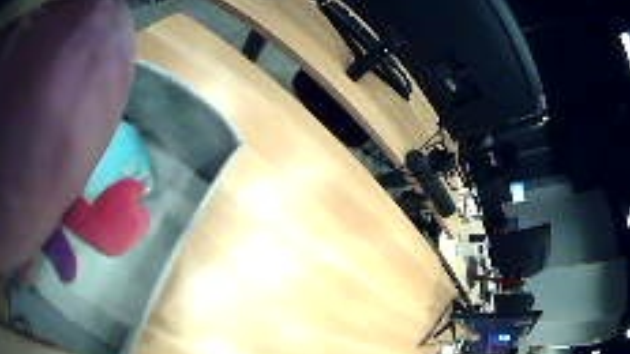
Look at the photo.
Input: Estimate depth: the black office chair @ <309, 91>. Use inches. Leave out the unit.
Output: 33.1
